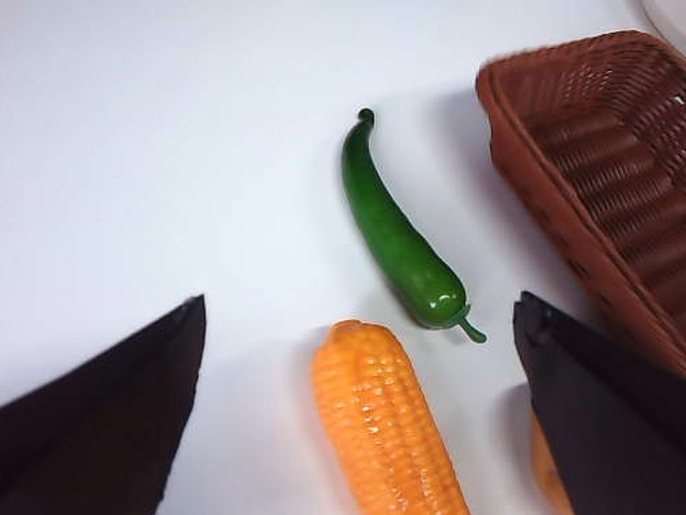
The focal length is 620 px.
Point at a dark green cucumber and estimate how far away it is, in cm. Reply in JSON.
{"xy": [395, 236], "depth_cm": 35.0}
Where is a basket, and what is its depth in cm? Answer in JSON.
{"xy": [636, 191], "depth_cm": 44.4}
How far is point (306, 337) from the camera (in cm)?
33.4
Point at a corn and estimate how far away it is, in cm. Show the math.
Pixel: (387, 420)
Opposite edges: (332, 448), (428, 409)
Size in the image = sqrt((428 - 332)^2 + (448 - 409)^2) = 104 px
True size: about 4.6 cm
Distance = focal length * true size / size in the image = 620 * 4.6 / 104 = 27.4 cm
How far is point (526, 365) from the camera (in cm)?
11.4
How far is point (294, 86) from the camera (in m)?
0.436
